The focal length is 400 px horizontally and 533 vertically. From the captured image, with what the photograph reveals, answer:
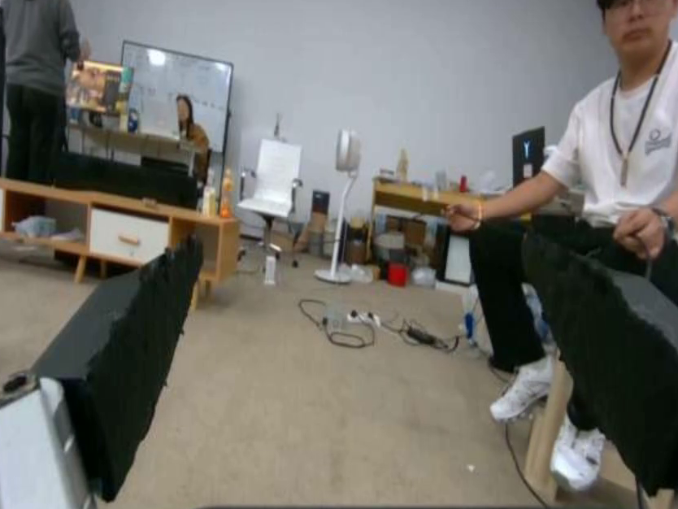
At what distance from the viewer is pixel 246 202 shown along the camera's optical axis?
3.708 metres

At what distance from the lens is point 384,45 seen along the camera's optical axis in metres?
5.116

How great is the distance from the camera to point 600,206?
51.01 inches

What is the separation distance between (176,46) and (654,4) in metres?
5.351

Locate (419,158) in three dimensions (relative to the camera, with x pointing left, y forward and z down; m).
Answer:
(-1.050, 5.197, -0.944)

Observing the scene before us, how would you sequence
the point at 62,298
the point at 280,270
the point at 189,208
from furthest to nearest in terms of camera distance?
1. the point at 280,270
2. the point at 189,208
3. the point at 62,298

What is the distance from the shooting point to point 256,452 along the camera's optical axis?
116.2 cm

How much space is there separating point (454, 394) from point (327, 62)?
418.4 centimetres

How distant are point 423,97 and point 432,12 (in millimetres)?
802

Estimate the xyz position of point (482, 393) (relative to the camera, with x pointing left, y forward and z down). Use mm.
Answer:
(-675, 1870, 489)

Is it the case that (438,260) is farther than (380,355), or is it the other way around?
(438,260)

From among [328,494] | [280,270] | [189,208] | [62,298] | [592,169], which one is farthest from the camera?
[280,270]

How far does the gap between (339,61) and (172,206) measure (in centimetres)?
340.5

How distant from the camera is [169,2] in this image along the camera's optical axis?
16.954 feet

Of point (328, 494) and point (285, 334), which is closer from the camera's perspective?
point (328, 494)

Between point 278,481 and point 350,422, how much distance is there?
0.409 meters

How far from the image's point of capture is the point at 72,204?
2303 millimetres

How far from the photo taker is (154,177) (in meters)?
2.388

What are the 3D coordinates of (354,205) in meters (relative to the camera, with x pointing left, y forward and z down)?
(-0.211, 5.281, -0.496)

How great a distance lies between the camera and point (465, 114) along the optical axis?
5122 mm

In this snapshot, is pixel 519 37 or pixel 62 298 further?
pixel 519 37

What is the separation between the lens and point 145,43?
5.206 meters

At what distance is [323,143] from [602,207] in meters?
4.235
